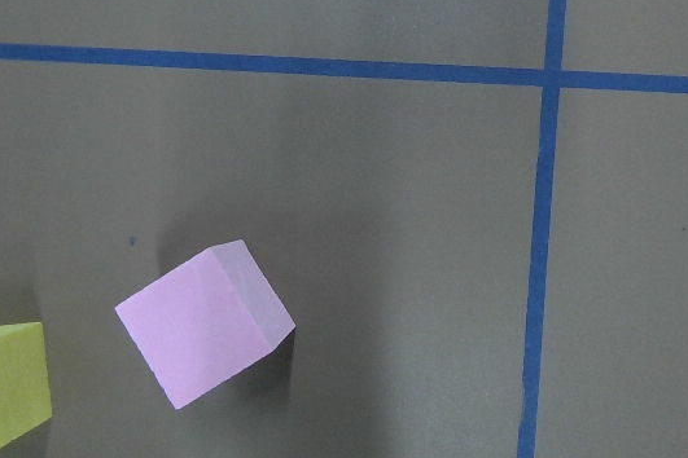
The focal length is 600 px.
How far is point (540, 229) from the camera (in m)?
0.356
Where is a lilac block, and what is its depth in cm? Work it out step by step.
Position in the image: (201, 324)
Endpoints: (143, 359), (267, 283)
Span in pixels = √((267 − 143)² + (359 − 283)²) = 145 px
Physical span ≈ 7.8 cm
Distance = focal length × physical span / span in pixels = 600 × 7.8 / 145 = 32.3 cm
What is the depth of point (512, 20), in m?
0.356
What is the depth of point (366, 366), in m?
0.364
